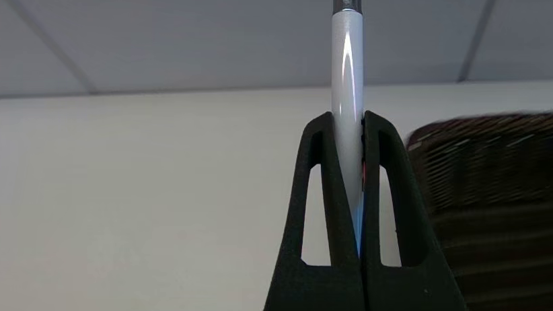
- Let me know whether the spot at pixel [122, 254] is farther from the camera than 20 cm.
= yes
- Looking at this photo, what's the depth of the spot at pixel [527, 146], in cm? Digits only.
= 33.3
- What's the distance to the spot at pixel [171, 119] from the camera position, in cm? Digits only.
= 49.3
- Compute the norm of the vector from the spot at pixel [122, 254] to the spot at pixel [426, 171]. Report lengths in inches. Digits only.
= 11.5
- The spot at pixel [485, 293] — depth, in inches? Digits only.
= 13.8
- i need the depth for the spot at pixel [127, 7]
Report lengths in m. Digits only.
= 0.395
